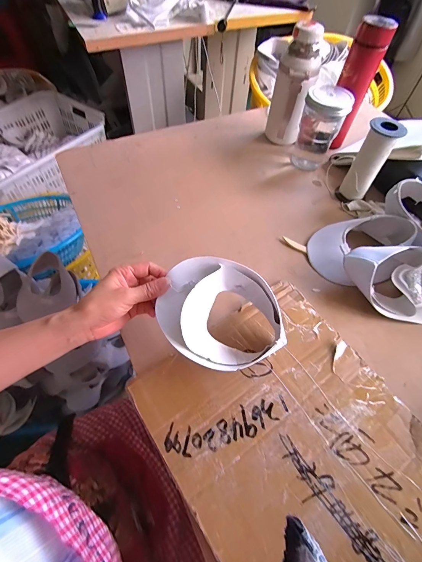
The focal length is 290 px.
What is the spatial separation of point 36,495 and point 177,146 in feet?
1.999

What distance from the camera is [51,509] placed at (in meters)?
0.230

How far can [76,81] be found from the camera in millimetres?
1375

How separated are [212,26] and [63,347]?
1.464 metres

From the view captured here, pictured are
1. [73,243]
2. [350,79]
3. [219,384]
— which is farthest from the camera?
[73,243]

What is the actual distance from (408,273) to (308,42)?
0.451 meters

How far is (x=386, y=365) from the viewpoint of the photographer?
395 mm

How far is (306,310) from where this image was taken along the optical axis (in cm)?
42.8

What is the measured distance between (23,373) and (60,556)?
0.597 feet

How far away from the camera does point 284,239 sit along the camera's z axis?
50.6 cm

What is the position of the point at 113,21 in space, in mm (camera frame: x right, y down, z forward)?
(-400, -1067, 1181)

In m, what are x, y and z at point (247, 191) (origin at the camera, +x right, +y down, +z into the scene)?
(0.071, -0.175, 0.566)

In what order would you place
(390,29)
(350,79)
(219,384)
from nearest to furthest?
(219,384), (390,29), (350,79)

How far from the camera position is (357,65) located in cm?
55.3

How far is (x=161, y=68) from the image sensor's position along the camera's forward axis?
132.8cm

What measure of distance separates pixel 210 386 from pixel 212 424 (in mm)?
43

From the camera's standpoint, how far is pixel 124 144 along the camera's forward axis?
0.634 metres

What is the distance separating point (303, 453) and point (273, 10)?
1855 mm

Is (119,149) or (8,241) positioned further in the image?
(8,241)

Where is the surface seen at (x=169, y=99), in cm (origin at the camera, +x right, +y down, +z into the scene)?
(-21.9, -95.5, 151.2)

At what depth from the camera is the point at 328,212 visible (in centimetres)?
55.8

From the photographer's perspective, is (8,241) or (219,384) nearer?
(219,384)
